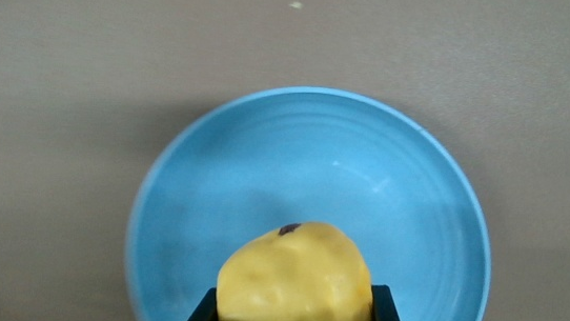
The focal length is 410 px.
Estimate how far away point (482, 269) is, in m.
0.21
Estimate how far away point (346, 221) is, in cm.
23.2
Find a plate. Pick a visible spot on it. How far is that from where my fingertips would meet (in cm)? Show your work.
Where the fingertips would meet: pixel (298, 305), depth ≈ 16.4 cm
Plate: pixel (277, 158), depth ≈ 22.8 cm
Ahead = object depth - fingertip depth = 22.8 - 16.4 = 6.4 cm
Right of the fingertips ≈ -1.6 cm
Down from the fingertips ≈ -5.9 cm
Distance = sqrt(ahead^2 + right^2 + down^2) = sqrt(6.4^2 + (-1.6)^2 + (-5.9)^2) = 8.9 cm
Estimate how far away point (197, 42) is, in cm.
23.0
